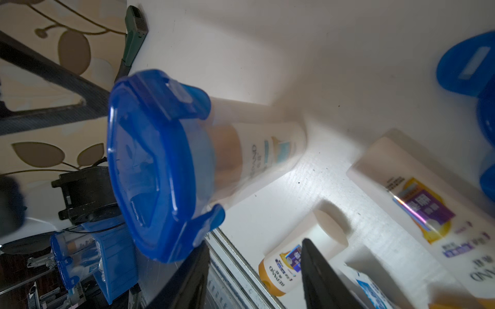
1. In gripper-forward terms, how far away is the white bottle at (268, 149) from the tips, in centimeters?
approx. 4.3 cm
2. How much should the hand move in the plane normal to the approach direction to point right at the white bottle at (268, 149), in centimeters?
1.0 cm right, 3.6 cm up
